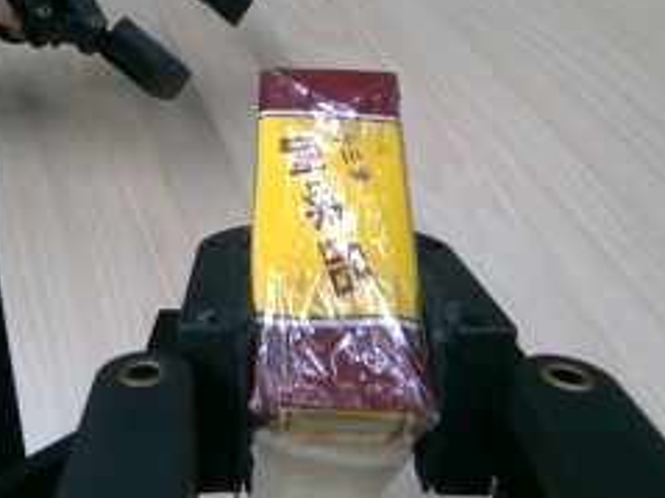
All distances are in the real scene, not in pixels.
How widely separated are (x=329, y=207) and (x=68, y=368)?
0.769 ft

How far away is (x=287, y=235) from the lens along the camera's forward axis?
0.281 feet

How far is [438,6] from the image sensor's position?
433 millimetres

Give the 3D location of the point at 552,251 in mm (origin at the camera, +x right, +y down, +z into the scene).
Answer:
(108, 1, 315)

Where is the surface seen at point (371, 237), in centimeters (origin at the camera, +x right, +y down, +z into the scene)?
(0.5, -0.2, 8.7)

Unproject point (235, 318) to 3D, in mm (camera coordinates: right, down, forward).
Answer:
(-12, 9, 76)

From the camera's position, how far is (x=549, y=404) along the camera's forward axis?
6.8 centimetres

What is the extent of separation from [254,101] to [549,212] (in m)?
0.185

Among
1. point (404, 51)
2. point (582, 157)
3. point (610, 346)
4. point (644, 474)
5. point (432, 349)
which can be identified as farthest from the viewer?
point (404, 51)

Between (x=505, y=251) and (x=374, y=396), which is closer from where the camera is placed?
(x=374, y=396)

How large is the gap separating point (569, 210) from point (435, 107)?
100mm

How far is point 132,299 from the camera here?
0.298 m

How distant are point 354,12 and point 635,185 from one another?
21.7 centimetres

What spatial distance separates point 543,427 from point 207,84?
1.191 ft

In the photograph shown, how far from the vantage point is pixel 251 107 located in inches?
14.83

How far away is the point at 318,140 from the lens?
0.310ft

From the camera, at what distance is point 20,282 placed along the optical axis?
0.992 ft

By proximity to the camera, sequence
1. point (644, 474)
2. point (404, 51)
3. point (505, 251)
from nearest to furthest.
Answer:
1. point (644, 474)
2. point (505, 251)
3. point (404, 51)

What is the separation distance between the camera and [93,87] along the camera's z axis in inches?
15.29

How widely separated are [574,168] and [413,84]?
4.24 inches

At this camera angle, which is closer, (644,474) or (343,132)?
(644,474)

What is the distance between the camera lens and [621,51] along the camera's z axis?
401 mm

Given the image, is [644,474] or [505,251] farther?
[505,251]
